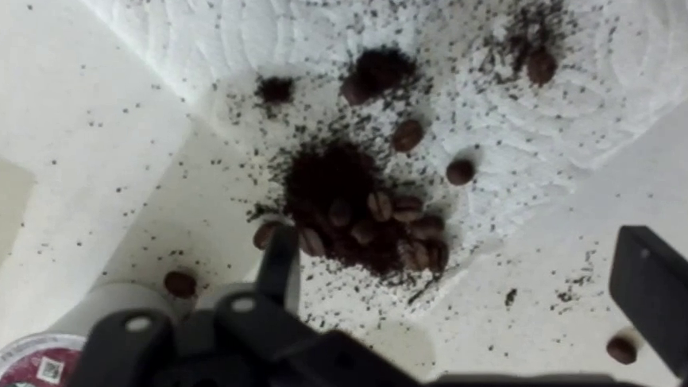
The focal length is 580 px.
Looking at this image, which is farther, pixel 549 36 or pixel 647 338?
pixel 549 36

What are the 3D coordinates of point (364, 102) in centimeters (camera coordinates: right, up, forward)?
(0.6, 2.7, 17.6)

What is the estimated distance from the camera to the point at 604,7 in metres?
0.169

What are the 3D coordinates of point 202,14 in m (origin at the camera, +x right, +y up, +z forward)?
(-0.041, 0.052, 0.169)

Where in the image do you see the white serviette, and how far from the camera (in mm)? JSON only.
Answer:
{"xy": [595, 92], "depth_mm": 176}

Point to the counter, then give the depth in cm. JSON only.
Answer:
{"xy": [94, 117], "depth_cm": 17.9}

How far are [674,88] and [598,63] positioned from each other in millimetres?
25

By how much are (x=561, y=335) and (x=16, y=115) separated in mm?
191

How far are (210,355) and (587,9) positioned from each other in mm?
141

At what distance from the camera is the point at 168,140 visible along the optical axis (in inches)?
7.12

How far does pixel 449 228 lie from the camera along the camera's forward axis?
18.9 centimetres

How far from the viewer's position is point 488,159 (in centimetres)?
18.2

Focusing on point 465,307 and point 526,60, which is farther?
point 465,307

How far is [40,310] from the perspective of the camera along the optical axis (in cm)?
19.8

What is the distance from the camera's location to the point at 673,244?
0.191 meters

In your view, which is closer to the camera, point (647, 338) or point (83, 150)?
point (647, 338)

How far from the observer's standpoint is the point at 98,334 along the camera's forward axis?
4.22 inches

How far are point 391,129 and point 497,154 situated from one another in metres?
0.034

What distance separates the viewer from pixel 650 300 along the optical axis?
0.461 feet
